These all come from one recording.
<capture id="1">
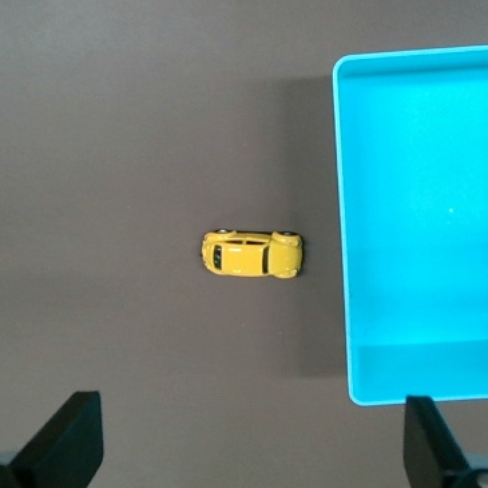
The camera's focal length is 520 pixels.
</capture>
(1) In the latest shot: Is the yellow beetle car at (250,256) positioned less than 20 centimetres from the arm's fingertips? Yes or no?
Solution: no
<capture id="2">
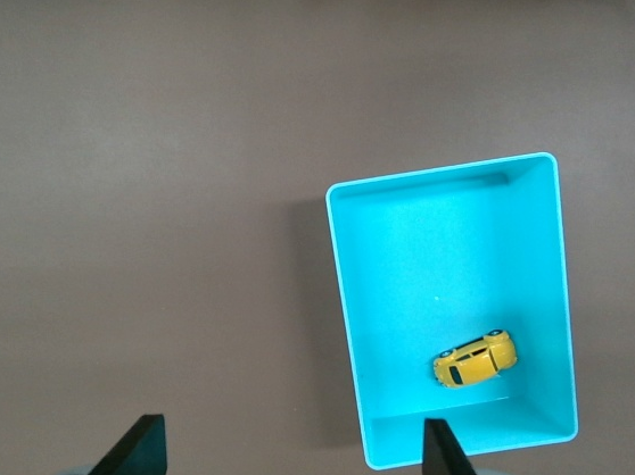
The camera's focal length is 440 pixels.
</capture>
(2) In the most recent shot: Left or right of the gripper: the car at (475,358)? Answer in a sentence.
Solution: To reach the car at (475,358), the hand has to go right.
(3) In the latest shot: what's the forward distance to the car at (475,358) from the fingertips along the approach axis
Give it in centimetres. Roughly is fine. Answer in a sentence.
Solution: Ignoring sideways offset, the car at (475,358) is ahead of the fingertips along the gripper's axis by 37 centimetres.
